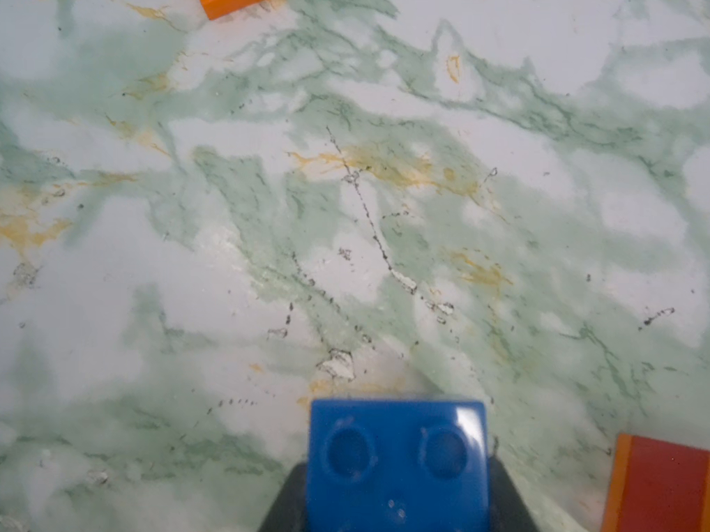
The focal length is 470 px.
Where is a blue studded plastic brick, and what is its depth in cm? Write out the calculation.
Pixel: (399, 469)
Edge pixels: (307, 507), (488, 513)
Size in the image = √((488 - 307)² + (513 - 507)²) = 181 px
True size ≈ 3.1 cm
Depth = focal length × true size / size in the image = 470 × 3.1 / 181 = 8.0 cm
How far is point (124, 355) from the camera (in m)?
0.165
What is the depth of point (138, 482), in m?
0.153
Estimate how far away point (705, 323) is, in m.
0.167
